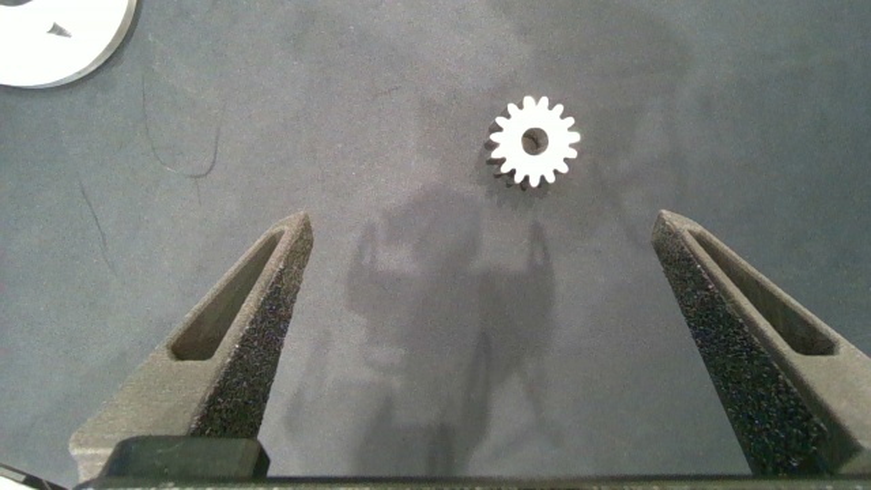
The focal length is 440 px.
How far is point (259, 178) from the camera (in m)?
0.276
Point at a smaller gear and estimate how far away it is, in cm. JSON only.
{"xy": [534, 140], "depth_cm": 27.2}
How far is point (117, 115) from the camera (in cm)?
27.1
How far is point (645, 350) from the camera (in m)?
0.293
